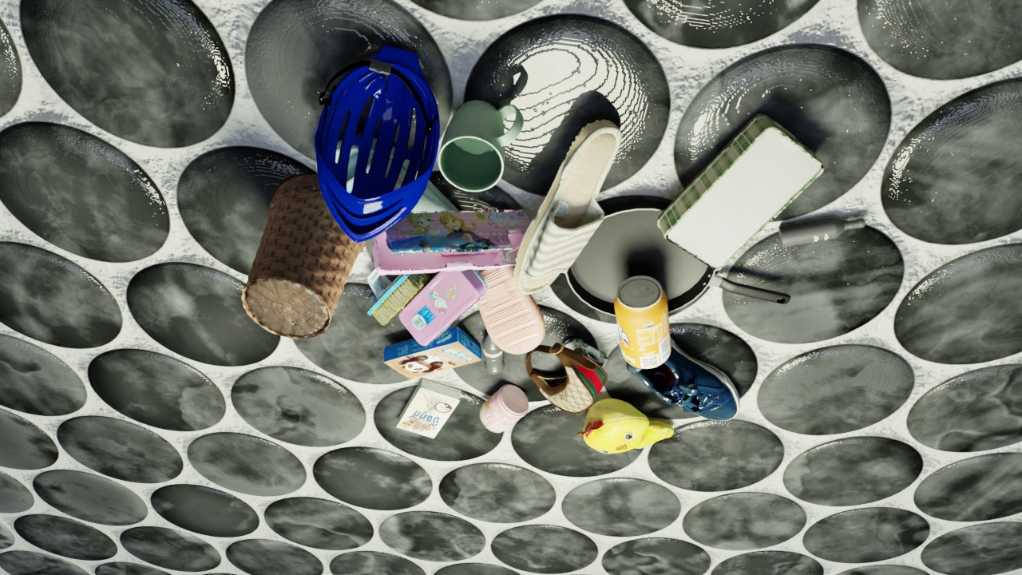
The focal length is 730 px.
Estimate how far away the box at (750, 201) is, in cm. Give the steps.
Endpoints: (793, 135), (683, 249)
Real span ≈ 21.4 cm
Apparent span = sqrt((793 - 683)^2 + (249 - 135)^2) = 158 px
Depth = focal length * real span / apparent span = 730 * 21.4 / 158 = 98.9 cm
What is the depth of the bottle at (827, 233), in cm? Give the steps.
Endpoints: (779, 236), (864, 222)
Real span ≈ 12.4 cm
Apparent span = sqrt((864 - 779)^2 + (236 - 222)^2) = 86 px
Depth = focal length * real span / apparent span = 730 * 12.4 / 86 = 105.3 cm
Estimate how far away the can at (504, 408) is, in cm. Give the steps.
Endpoints: (484, 426), (523, 391)
Real span ≈ 10.0 cm
Apparent span = sqrt((523 - 484)^2 + (426 - 391)^2) = 52 px
Depth = focal length * real span / apparent span = 730 * 10.0 / 52 = 140.4 cm
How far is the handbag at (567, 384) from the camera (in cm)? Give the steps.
Endpoints: (528, 353), (598, 399)
Real span ≈ 14.6 cm
Apparent span = sqrt((598 - 528)^2 + (399 - 353)^2) = 84 px
Depth = focal length * real span / apparent span = 730 * 14.6 / 84 = 126.9 cm
